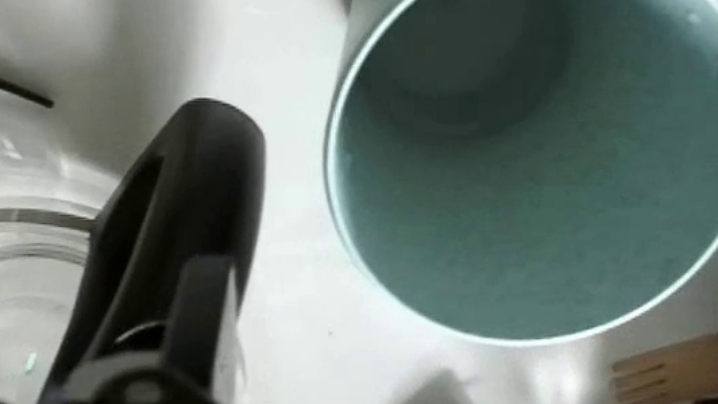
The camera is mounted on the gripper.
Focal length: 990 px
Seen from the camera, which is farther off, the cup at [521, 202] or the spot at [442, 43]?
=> As for the cup at [521, 202] and the spot at [442, 43], the farther away is the spot at [442, 43].
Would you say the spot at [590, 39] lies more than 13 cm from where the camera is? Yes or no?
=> yes
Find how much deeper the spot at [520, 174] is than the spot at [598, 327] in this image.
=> Taking the spot at [598, 327] as the reference, the spot at [520, 174] is farther away by 7.0 cm.
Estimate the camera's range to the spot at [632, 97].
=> In this image, the depth of the spot at [632, 97] is roughly 26.2 cm.
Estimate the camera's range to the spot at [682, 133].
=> The camera is separated from the spot at [682, 133] by 23.7 cm.
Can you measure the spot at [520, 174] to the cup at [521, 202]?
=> The distance from the spot at [520, 174] to the cup at [521, 202] is 1.4 cm.
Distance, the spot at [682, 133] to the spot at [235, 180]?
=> The spot at [235, 180] lies at a distance from the spot at [682, 133] of about 11.0 cm.
